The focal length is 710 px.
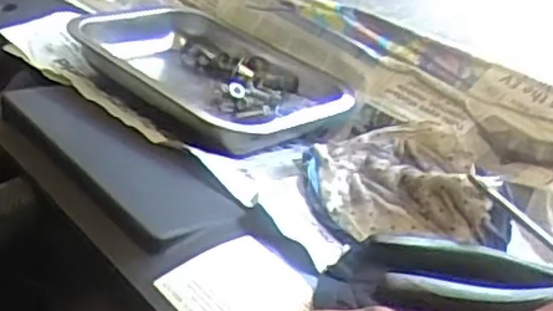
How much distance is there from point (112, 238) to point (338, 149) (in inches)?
8.75

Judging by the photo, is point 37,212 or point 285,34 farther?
point 285,34

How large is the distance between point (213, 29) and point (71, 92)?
20.2cm

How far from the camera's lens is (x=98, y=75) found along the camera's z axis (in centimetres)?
68.2

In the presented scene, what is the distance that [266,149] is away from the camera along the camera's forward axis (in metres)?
0.634

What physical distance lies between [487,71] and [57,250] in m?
0.406

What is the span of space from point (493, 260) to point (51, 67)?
44.2 cm

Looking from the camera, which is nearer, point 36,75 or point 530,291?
point 530,291

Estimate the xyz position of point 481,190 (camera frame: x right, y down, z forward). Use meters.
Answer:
(0.138, 0.024, 0.502)

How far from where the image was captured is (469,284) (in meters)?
0.451

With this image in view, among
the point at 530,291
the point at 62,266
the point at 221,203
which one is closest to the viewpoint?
the point at 530,291

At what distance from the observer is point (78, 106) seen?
620mm

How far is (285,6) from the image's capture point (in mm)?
766

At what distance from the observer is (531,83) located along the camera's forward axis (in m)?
0.634

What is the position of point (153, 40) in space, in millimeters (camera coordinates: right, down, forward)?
(-132, -123, 758)

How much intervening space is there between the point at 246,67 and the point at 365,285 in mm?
347

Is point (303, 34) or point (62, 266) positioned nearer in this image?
point (62, 266)

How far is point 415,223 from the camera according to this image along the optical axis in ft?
1.714

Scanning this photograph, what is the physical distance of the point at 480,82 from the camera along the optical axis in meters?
0.653

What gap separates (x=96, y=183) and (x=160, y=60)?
0.270m

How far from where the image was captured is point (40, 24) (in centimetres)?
71.8

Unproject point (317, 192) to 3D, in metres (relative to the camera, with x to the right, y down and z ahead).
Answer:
(0.030, 0.028, 0.547)

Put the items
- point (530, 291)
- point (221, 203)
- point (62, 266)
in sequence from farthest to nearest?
point (62, 266)
point (221, 203)
point (530, 291)
